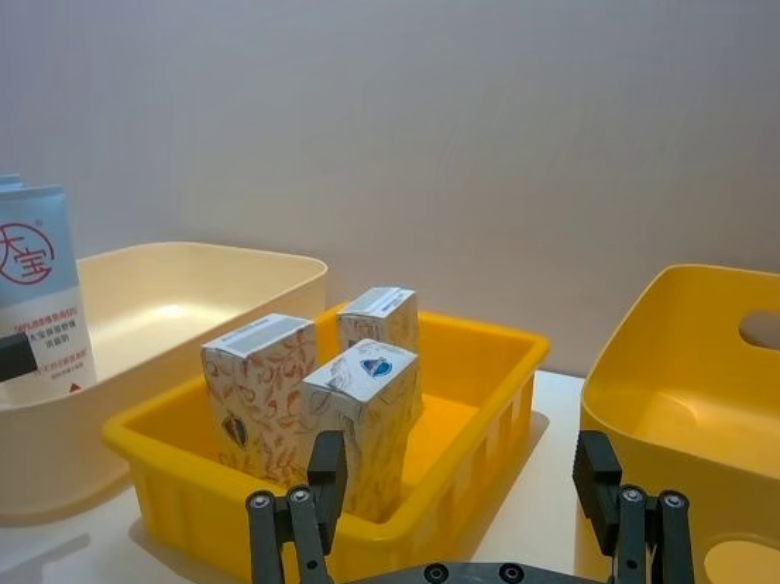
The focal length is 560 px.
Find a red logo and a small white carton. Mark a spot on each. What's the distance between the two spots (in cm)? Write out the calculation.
Red logo: pixel (23, 254), depth ≈ 34.0 cm
Small white carton: pixel (361, 394), depth ≈ 26.0 cm
Offset across the image ≈ 23.3 cm
Depth offset = 34.0 - 26.0 = 8.0 cm
Distance = √(offset across the image² + depth offset²) = √(23.3² + 8.0²) = 24.6 cm
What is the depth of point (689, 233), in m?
0.44
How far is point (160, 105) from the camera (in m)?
0.59
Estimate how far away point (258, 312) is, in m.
0.44
